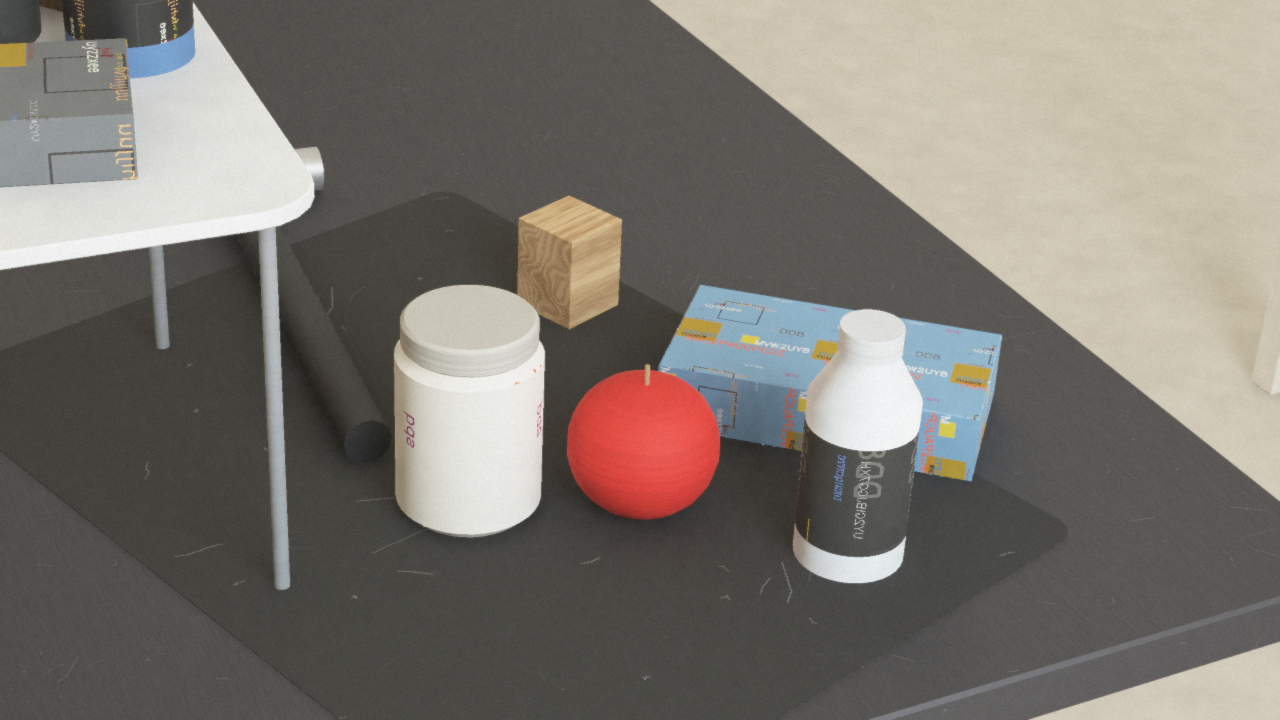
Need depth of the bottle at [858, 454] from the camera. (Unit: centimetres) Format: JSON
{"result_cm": 105.6}
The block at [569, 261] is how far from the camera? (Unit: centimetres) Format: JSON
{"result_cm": 126.6}
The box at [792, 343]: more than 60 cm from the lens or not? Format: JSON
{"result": true}
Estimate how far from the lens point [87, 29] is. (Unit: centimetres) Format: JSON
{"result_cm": 103.7}
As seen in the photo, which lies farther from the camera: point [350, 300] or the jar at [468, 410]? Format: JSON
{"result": "point [350, 300]"}
